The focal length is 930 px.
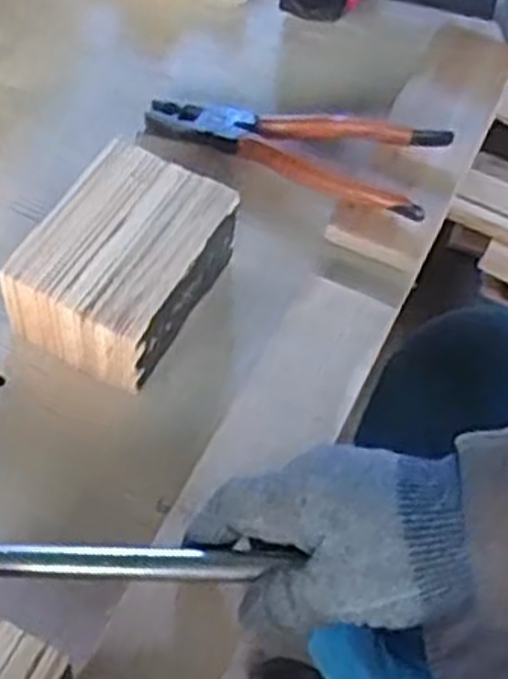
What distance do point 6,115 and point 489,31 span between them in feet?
1.139

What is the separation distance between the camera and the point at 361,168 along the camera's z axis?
24.32 inches

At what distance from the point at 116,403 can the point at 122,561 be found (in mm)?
117

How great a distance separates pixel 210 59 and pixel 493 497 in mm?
419

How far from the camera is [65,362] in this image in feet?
1.728

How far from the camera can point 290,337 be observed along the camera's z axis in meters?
0.536

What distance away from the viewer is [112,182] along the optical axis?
536 millimetres

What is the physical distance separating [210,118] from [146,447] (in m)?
0.237

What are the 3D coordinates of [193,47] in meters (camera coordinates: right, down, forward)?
(-0.046, -0.217, 0.693)

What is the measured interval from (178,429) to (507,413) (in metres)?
0.263

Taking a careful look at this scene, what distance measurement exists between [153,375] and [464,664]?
23.5 cm

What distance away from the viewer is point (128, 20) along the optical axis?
69.3cm

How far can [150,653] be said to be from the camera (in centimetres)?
43.2

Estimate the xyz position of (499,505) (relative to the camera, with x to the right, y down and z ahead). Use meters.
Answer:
(0.097, 0.067, 0.389)

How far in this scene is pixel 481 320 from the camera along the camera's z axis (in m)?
0.674

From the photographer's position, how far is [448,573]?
0.396 meters

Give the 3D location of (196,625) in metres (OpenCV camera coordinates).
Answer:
(-0.028, 0.136, 0.438)

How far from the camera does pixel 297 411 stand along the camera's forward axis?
0.516 m
